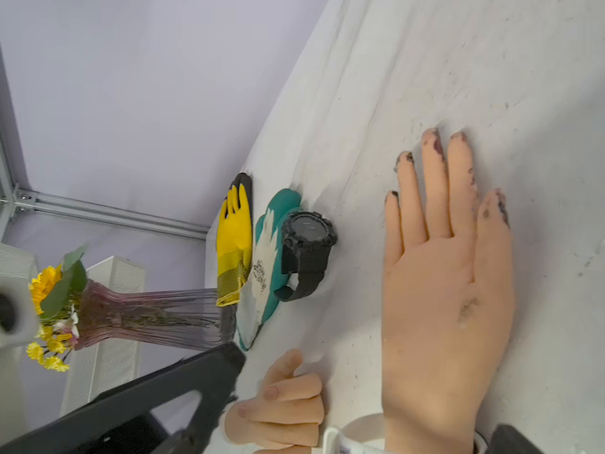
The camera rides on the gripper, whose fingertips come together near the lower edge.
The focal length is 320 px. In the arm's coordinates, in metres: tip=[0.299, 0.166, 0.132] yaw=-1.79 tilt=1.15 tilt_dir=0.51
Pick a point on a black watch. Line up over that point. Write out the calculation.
Black watch: pixel (308, 243)
Spot straight below the gripper: (543, 414)
Error right in the picture ≈ -0.168 m
Error up in the picture ≈ 0.121 m
Picture right, in the arm's axes = (cos(yaw), sin(yaw)) = (cos(-1.79), sin(-1.79)) = (-0.217, -0.976)
Picture up, in the arm's axes = (-sin(yaw), cos(yaw)) = (0.976, -0.217)
Move = error right * picture right + error up * picture up = -0.168 * (-0.217, -0.976) + 0.121 * (0.976, -0.217) = (0.155, 0.138) m
New position = tip + move = (0.299, 0.166) + (0.155, 0.138) = (0.454, 0.304) m
Length of the move = sqrt(0.155^2 + 0.138^2) = 0.208 m
Already lined up (within 0.02 m)? 0.208 >= 0.02, so no
